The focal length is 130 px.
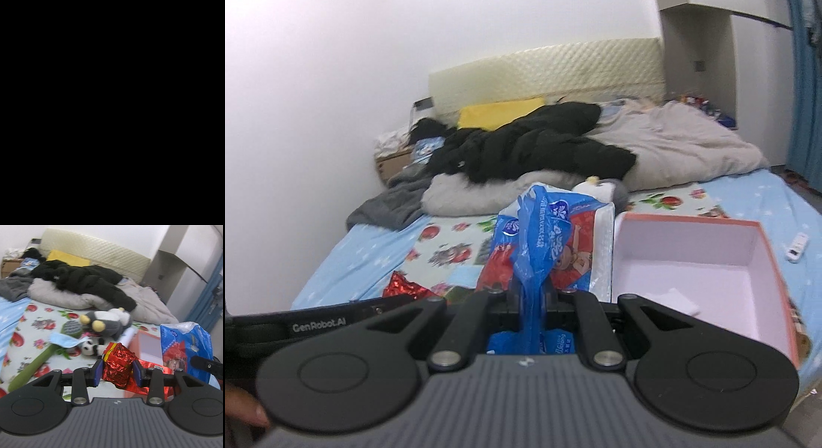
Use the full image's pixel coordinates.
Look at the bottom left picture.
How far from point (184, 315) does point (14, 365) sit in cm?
278.7

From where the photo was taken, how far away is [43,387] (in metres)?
0.07

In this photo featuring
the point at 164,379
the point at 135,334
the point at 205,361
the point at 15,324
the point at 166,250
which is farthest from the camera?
the point at 166,250

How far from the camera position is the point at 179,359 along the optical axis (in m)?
0.19

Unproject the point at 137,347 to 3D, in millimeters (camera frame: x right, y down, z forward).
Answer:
(107, 43, 517)

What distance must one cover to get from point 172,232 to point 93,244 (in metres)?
1.33

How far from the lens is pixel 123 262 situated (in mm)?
1827

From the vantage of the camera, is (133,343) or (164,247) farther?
(164,247)

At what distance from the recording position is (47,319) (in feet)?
1.97

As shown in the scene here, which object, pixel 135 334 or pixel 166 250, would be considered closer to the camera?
pixel 135 334

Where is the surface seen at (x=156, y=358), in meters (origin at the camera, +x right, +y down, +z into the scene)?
(0.247, 0.123, 0.674)

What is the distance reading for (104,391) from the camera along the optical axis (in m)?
0.43

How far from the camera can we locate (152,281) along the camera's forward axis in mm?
2175

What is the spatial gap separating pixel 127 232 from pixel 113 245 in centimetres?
35.7

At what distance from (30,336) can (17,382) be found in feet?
0.80

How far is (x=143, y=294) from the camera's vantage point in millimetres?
1331

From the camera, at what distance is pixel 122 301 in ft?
2.59
